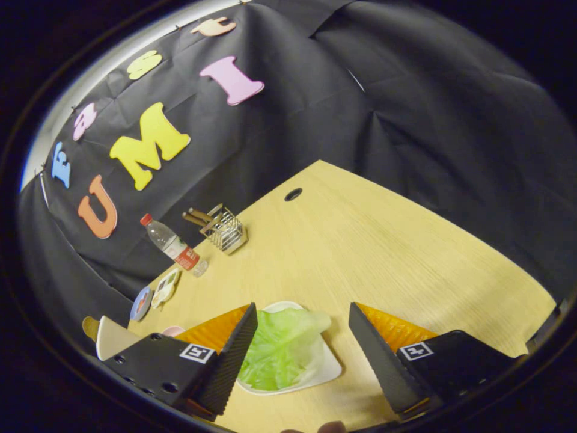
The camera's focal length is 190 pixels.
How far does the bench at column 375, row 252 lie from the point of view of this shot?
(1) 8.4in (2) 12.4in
(1)
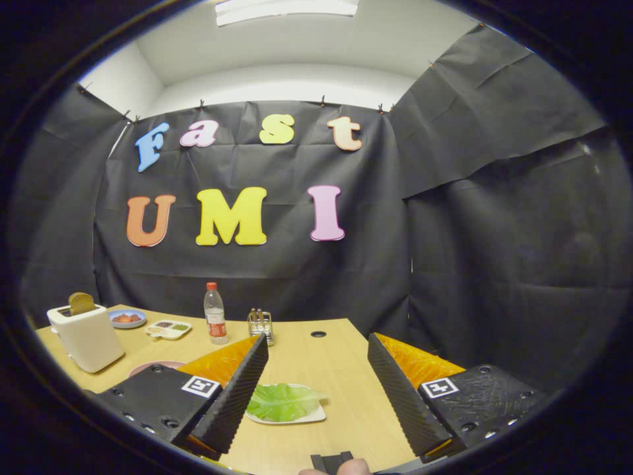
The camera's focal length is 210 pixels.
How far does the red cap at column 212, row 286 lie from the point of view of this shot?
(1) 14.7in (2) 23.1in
(2)
